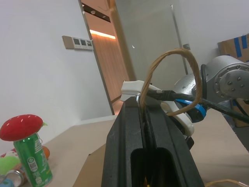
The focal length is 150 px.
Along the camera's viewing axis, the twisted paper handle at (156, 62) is 7.8 cm out.
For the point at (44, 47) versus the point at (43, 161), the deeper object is the point at (44, 47).
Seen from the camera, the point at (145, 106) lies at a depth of 7.6 cm.
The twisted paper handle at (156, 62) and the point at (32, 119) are 42.3 cm apart.
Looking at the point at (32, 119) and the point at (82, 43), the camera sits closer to the point at (32, 119).
